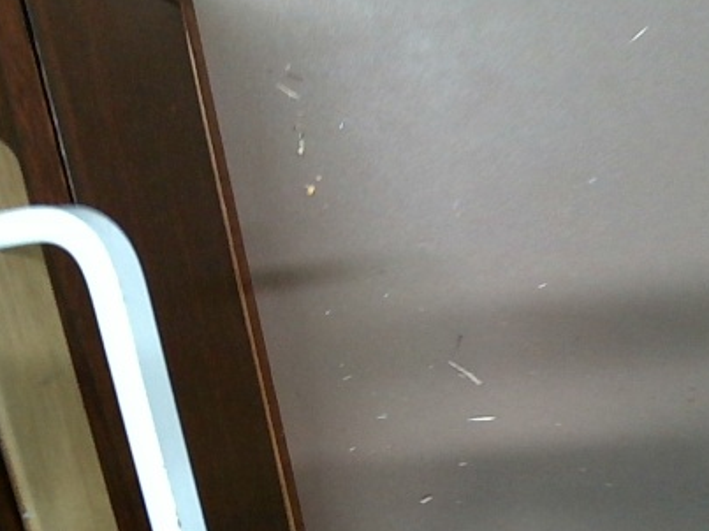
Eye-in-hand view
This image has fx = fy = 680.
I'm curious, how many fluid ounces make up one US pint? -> 16 fluid ounces
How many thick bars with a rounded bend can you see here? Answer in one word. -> One
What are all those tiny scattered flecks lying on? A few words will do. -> A flat grey surface
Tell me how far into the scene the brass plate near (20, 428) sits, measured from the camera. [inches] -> 6.1 inches from the camera.
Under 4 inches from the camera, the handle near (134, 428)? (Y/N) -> N
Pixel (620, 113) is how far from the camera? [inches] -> Approximately 10.5 inches.
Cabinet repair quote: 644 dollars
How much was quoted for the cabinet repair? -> The cabinet repair was quoted at 644 dollars.
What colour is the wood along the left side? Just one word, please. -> Brown
